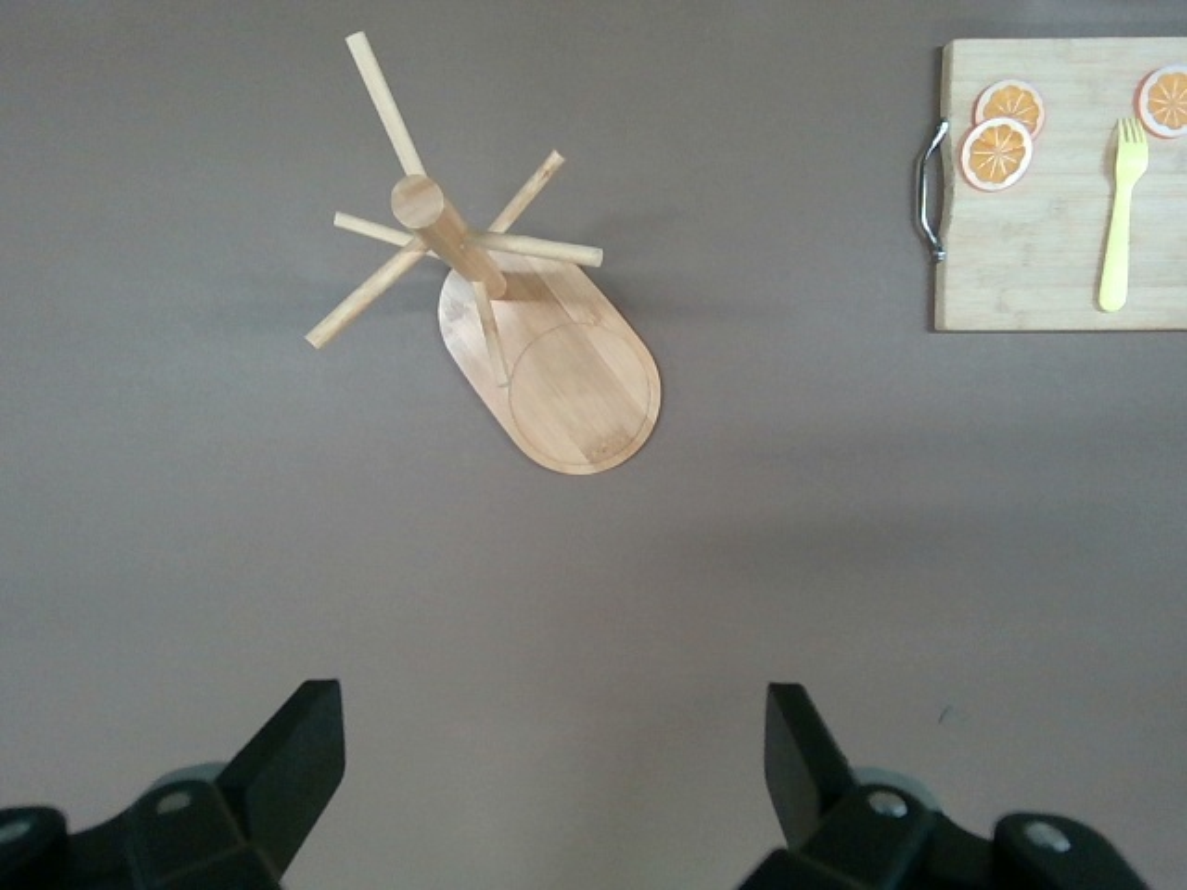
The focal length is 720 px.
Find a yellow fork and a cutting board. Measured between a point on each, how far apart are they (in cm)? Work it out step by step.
Yellow fork: pixel (1132, 138), depth ≈ 59.5 cm
Cutting board: pixel (1021, 269), depth ≈ 60.7 cm
Offset in the image plane ≈ 13.7 cm
Depth offset = 60.7 - 59.5 = 1.2 cm
Total distance = sqrt(offset in the image plane^2 + depth offset^2) = sqrt(13.7^2 + 1.2^2) = 13.8 cm
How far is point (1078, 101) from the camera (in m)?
0.594
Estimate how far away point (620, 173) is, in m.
0.606
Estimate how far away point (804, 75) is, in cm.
60.2
